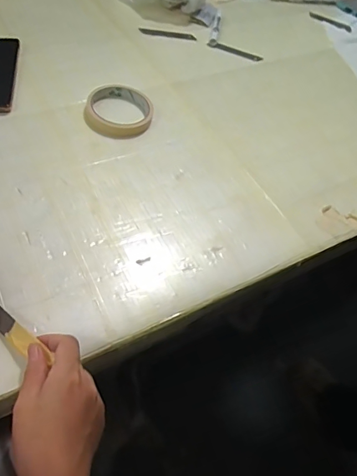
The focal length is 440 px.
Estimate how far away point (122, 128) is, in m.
0.60
